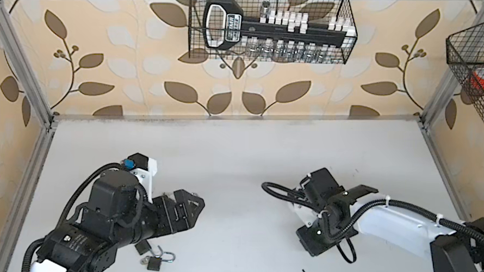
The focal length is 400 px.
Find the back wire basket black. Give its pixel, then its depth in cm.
(236, 16), 84.0 cm
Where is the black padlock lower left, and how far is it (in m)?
(154, 264), 0.925 m
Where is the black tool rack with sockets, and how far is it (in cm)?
(281, 35), 84.5 cm
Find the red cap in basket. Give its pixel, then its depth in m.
(482, 75), 0.891 m
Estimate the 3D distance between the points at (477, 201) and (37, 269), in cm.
107.1
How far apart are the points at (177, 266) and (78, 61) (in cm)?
62.8
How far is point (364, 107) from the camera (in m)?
1.242
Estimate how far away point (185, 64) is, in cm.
110.7
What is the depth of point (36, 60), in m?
1.115
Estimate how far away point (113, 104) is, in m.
1.240
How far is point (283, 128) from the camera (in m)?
1.208
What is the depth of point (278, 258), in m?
0.966
